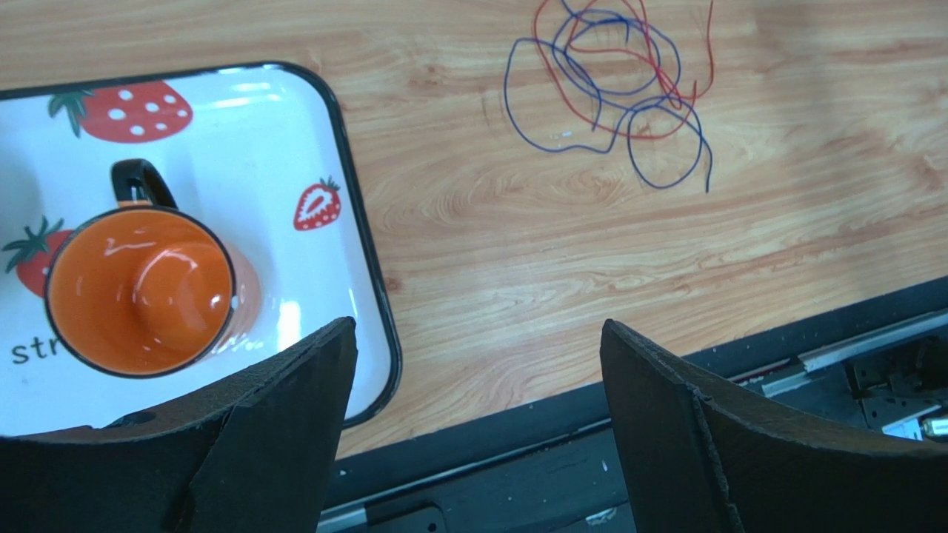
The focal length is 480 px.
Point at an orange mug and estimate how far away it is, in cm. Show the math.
Position in the image: (139, 289)
Edges: (72, 234), (221, 332)
Span in the image = √((221 − 72)² + (332 − 234)²) = 178 px
True span ≈ 10.7 cm
Distance = focal length × true span ÷ span in the image = 480 × 10.7 ÷ 178 = 28.9 cm
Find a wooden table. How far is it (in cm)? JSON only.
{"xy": [778, 222], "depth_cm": 46.5}
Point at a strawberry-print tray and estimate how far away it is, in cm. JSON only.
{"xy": [367, 278], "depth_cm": 35.4}
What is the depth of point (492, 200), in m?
0.392
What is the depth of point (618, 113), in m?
0.430
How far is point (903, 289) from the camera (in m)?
0.499
